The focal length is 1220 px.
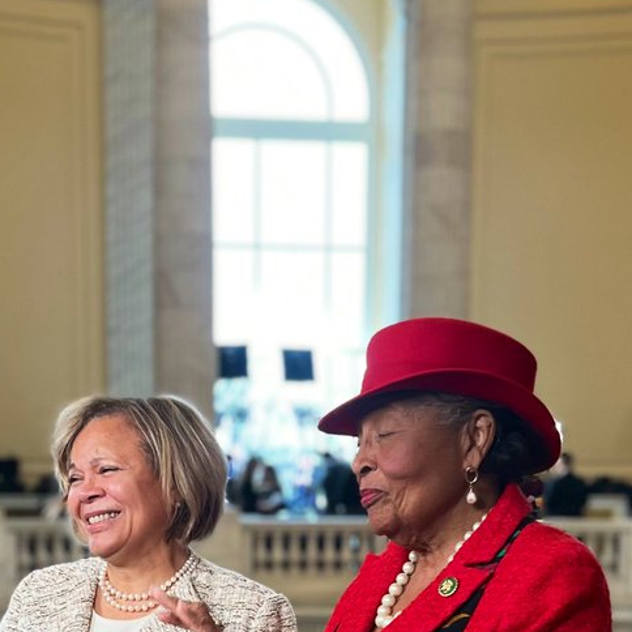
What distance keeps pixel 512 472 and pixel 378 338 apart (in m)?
0.30

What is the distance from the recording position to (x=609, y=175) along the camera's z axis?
17393 millimetres

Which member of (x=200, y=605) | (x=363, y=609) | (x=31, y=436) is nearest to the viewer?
(x=200, y=605)

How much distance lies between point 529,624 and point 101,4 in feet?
53.4

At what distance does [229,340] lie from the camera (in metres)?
18.7

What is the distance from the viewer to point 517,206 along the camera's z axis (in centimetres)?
1761

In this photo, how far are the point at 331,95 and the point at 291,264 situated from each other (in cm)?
263

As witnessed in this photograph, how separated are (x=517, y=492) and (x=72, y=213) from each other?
1547 centimetres

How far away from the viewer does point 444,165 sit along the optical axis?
14137 mm

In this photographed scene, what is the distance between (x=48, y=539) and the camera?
12.4 m

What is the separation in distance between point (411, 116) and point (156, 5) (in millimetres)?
3289

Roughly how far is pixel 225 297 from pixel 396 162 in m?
3.28

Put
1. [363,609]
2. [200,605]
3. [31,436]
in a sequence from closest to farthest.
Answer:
[200,605], [363,609], [31,436]

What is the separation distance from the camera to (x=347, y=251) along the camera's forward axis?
19.2 m

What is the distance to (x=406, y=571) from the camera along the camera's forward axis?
6.54 feet

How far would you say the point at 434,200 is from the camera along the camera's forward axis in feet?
46.4

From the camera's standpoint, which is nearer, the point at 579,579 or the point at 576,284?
the point at 579,579

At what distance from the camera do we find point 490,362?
6.19ft

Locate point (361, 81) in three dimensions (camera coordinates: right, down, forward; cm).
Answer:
(67, -352, 1907)

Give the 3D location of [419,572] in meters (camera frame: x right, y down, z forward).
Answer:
(0.17, 0.42, 1.98)

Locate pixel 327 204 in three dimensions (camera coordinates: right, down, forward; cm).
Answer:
(16, -169, 1911)

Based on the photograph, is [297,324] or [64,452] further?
[297,324]
